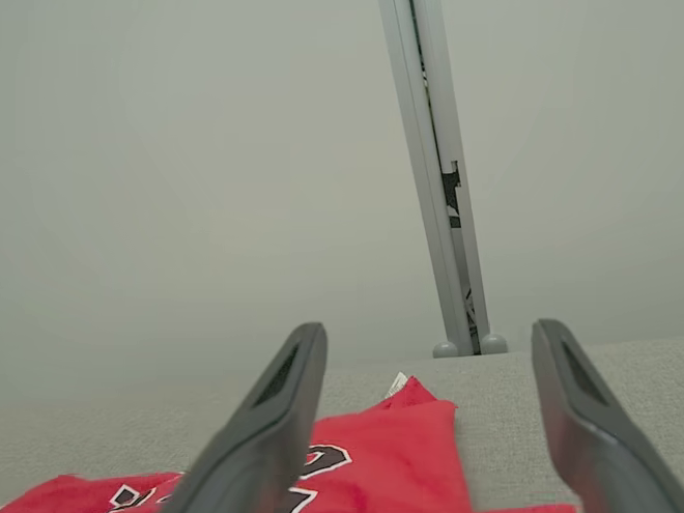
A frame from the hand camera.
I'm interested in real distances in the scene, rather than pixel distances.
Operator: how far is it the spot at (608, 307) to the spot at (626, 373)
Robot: 0.342 meters
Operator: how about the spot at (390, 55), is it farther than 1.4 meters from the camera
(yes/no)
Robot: no
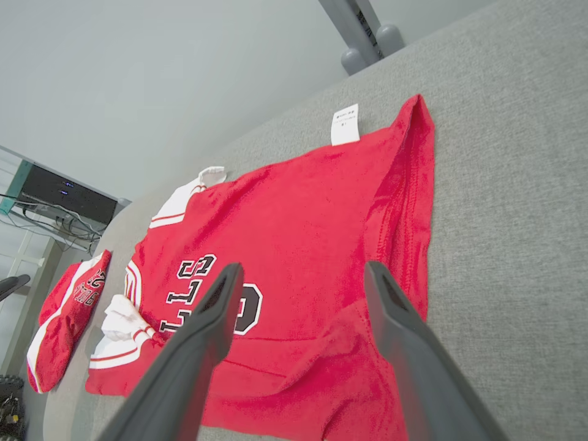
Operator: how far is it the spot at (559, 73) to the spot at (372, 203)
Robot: 0.150 meters
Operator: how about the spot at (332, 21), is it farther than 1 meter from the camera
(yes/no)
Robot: no
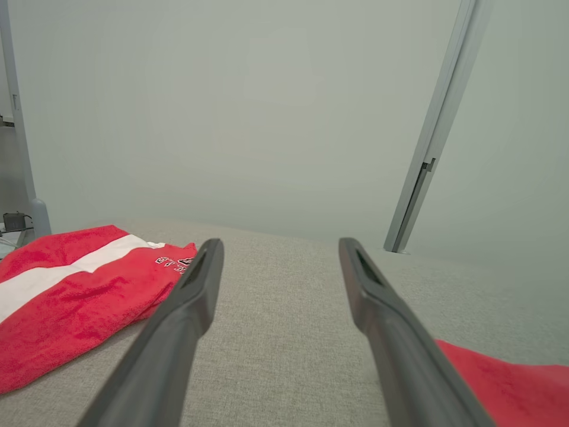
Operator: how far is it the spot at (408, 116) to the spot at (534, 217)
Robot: 0.461 meters
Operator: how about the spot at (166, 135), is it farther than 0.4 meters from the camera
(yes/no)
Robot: yes
